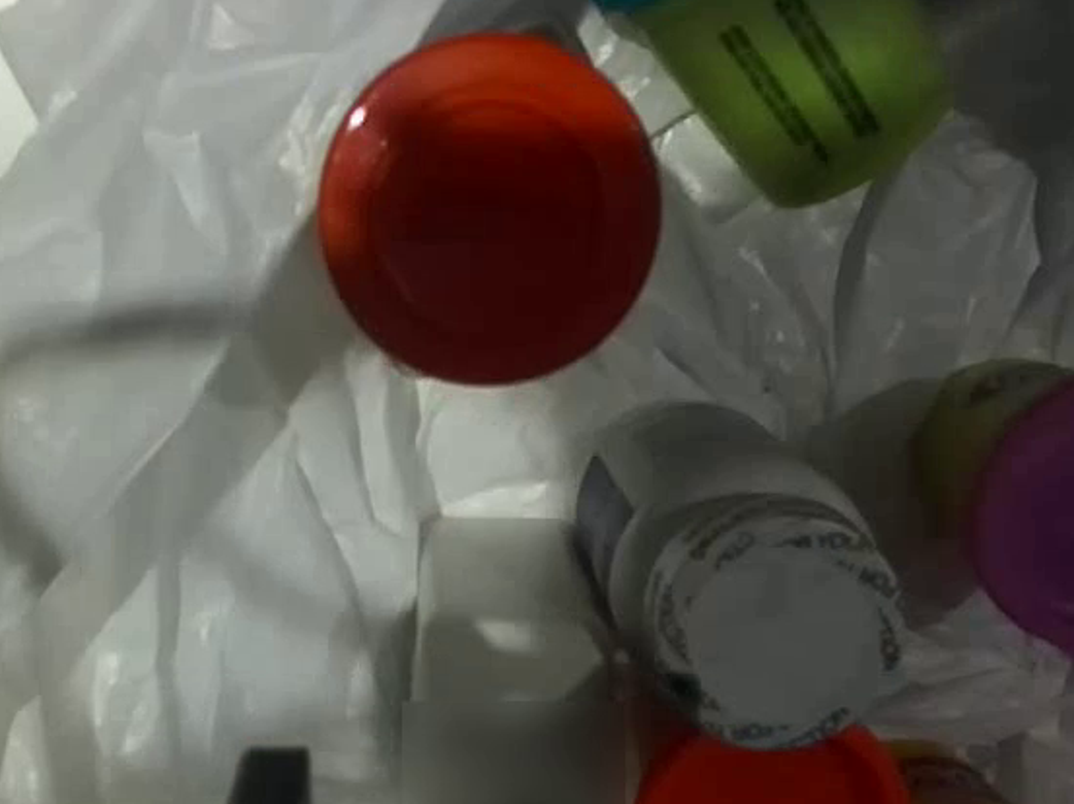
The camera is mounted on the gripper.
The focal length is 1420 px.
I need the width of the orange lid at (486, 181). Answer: The orange lid at (486, 181) measures 1.7 in across.
